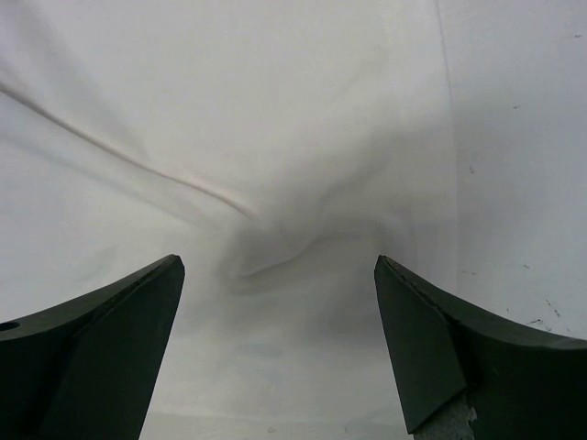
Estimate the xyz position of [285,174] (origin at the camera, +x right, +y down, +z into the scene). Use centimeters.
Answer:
(-0.4, -2.7, 19.2)

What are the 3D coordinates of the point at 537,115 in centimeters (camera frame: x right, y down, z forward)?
(12.3, -5.6, 17.9)

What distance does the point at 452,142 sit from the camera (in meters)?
0.184

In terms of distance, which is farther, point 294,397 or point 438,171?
point 294,397

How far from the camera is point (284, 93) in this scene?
18.1 cm

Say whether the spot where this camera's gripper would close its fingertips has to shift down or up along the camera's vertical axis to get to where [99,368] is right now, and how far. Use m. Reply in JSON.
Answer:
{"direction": "down", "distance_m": 0.018}

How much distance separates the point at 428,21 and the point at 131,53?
0.479 feet

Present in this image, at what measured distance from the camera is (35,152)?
0.193 metres

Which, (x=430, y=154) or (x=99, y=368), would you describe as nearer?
(x=99, y=368)

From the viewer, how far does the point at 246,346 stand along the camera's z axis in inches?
8.77

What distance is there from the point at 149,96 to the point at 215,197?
0.061 m

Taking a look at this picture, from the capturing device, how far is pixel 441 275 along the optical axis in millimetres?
205

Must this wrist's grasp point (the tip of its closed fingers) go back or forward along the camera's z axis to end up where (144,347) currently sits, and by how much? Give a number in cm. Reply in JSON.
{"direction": "back", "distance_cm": 3.7}

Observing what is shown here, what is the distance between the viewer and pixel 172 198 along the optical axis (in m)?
0.198

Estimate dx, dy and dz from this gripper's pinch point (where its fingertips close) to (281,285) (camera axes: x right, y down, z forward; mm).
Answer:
(-1, 19, 61)

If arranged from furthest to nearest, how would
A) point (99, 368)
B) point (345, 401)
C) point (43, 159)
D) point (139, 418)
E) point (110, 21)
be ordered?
point (345, 401) → point (43, 159) → point (110, 21) → point (139, 418) → point (99, 368)

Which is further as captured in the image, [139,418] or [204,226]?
[204,226]

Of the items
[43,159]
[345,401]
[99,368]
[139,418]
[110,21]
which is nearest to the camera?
[99,368]

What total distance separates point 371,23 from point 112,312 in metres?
0.165

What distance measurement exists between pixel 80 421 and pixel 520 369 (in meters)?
0.090

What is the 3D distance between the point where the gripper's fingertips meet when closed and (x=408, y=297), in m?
0.058

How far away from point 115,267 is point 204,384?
0.094 meters

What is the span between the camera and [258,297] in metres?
0.213

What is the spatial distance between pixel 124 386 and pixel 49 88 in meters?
0.163

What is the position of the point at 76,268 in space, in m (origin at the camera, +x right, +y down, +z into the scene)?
(-0.129, 0.025, 0.211)

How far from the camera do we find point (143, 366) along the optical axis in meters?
0.112

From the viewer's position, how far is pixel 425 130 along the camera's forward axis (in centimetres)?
18.3
